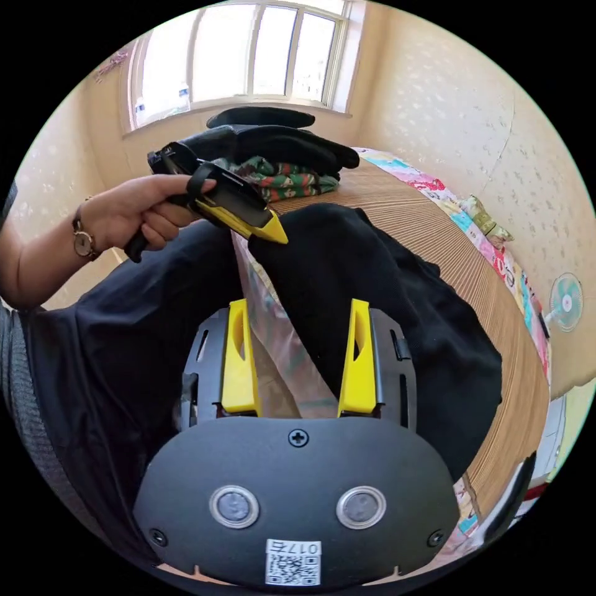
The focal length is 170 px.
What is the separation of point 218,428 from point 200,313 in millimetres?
289

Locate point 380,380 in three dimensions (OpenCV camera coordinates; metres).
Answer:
(0.035, 0.032, 0.065)

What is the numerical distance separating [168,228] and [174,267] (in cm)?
13.4

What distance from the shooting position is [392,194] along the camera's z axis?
59.2 cm

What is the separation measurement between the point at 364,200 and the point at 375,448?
63.8 centimetres

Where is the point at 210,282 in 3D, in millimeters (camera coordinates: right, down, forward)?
(-162, -44, 303)

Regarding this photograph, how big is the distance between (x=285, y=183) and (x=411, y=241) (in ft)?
1.253

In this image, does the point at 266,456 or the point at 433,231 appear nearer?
the point at 266,456

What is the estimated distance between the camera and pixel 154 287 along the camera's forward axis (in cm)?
23.7

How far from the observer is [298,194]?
16.81 inches

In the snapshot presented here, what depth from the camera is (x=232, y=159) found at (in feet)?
1.086

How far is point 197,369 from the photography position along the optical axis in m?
0.069

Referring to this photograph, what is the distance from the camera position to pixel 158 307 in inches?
9.22

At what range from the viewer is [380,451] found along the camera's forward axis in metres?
0.038

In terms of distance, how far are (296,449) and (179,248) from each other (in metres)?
0.364

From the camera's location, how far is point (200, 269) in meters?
0.292

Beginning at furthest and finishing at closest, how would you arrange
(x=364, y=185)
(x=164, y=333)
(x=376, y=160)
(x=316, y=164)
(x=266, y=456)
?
(x=376, y=160) → (x=364, y=185) → (x=316, y=164) → (x=164, y=333) → (x=266, y=456)

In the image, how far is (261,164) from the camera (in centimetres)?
33.1

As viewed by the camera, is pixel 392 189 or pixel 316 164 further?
pixel 392 189

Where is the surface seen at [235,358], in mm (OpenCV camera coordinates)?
(-28, 24, 75)

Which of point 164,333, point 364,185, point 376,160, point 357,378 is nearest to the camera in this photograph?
point 357,378

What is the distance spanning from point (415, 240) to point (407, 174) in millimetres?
967

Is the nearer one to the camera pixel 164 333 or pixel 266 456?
pixel 266 456
